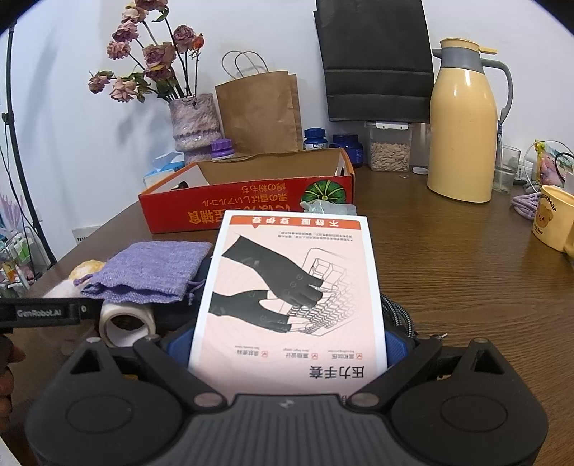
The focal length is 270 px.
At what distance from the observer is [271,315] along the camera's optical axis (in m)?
0.118

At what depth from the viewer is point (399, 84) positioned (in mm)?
455

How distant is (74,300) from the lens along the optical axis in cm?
14.9

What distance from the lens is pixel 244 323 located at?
11.5 cm

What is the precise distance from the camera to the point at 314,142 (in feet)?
2.019

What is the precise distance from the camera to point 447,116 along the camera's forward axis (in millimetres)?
348

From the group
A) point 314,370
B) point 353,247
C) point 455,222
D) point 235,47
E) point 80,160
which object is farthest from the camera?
point 80,160

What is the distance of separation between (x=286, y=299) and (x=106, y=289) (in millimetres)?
141

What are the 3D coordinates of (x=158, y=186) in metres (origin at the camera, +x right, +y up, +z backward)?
(-0.225, 0.127, -0.411)

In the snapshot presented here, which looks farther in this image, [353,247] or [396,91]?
[396,91]

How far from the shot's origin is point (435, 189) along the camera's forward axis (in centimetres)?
43.4

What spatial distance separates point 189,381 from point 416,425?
0.056m

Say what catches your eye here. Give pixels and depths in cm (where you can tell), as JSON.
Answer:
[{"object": "white glove box", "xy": [290, 297], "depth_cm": 12.3}, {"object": "cup", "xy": [554, 222]}]

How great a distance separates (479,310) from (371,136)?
1.575ft

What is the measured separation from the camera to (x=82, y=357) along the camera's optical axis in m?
0.062

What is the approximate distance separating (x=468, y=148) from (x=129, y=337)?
0.537 metres

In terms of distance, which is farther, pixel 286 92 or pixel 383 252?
pixel 286 92

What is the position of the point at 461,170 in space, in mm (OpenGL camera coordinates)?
(303, 155, -373)
